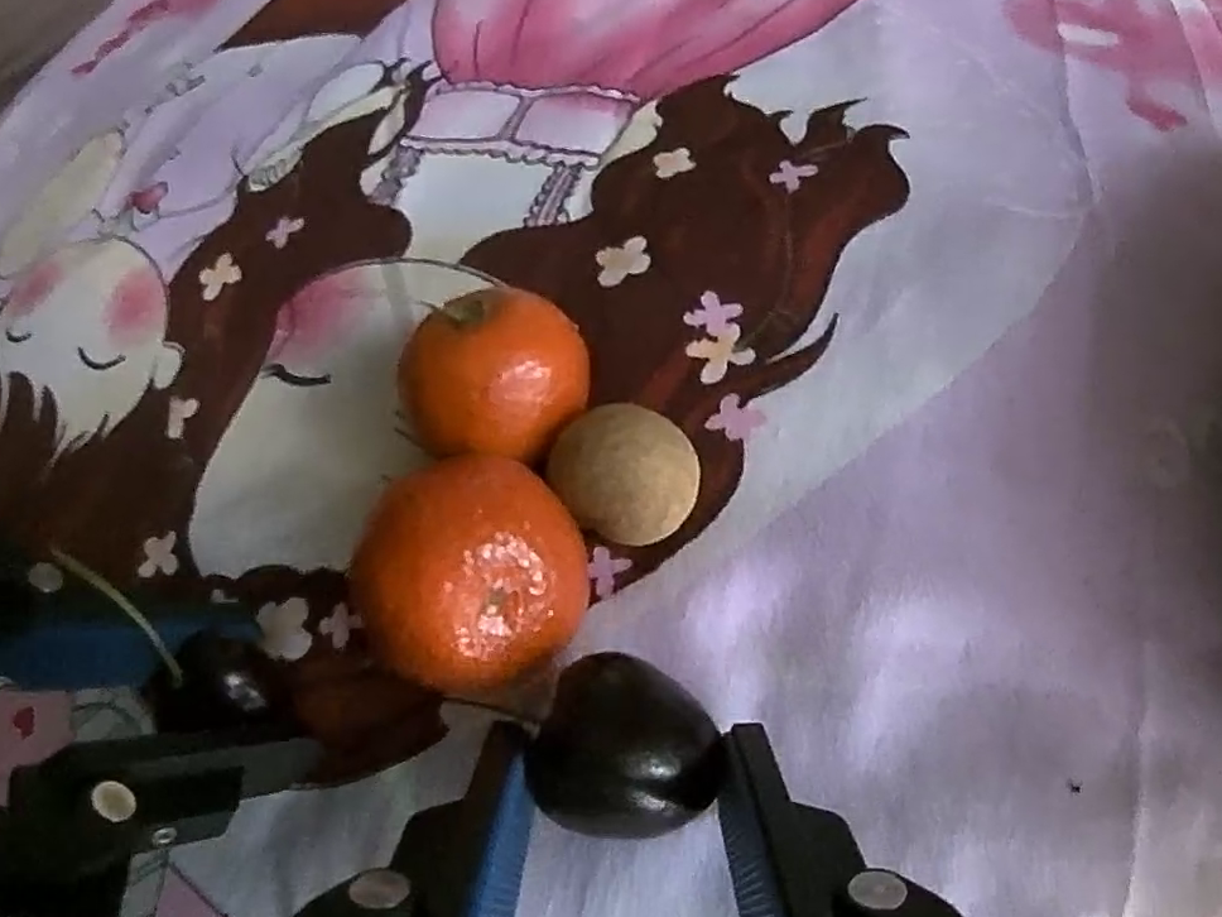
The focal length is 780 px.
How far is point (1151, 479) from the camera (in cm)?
12.6
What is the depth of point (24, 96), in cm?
26.9
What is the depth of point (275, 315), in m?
0.181
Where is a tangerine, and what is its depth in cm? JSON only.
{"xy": [472, 565], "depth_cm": 12.0}
